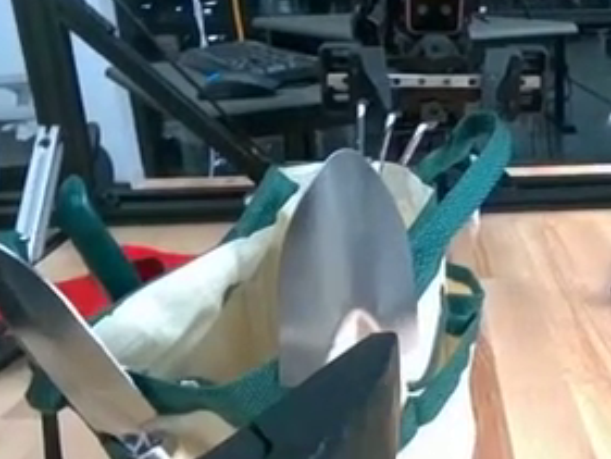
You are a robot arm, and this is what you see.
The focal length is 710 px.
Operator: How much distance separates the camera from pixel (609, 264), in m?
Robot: About 0.591 metres.
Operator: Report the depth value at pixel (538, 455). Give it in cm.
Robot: Estimated at 36.0 centimetres.
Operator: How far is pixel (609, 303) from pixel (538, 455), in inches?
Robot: 8.1 inches
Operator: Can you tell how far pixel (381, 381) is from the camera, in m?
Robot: I'd estimate 0.089 metres.
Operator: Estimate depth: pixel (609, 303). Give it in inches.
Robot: 20.5 inches, roughly.
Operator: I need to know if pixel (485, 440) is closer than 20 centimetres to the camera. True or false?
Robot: false
